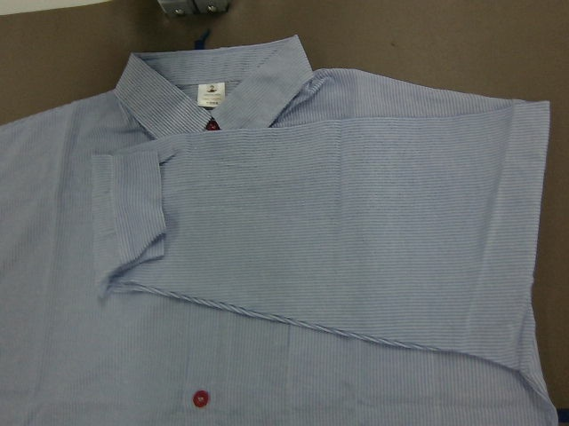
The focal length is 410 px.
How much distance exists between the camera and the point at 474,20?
37.8 cm

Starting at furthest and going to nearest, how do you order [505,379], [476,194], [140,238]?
[140,238] > [476,194] > [505,379]

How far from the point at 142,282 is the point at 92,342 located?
0.065 metres

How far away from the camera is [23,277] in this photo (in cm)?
37.5

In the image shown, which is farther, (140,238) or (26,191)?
(26,191)

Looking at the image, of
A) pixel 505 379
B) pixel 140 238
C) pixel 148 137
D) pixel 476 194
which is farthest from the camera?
pixel 148 137

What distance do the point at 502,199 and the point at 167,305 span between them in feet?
0.970

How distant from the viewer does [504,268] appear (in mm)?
329

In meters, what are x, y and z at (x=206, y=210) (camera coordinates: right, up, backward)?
(-0.070, 0.001, -0.367)

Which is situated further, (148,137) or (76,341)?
(148,137)

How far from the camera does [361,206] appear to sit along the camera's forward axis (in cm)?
35.2

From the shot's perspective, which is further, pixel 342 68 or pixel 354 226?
pixel 342 68

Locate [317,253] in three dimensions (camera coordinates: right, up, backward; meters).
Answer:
(0.027, -0.035, -0.349)

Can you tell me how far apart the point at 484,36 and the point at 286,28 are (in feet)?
0.600

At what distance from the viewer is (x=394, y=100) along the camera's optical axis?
1.216ft

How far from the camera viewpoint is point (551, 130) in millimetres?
348

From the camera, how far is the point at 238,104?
1.249ft

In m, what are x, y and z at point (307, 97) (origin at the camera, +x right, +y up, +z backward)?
(0.020, 0.105, -0.375)

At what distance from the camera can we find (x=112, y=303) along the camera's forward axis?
1.179ft

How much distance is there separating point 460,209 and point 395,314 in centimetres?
10.4

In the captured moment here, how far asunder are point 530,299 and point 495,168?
10.9 cm

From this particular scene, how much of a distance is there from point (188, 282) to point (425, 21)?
0.323 meters

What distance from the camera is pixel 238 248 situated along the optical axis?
0.358 meters
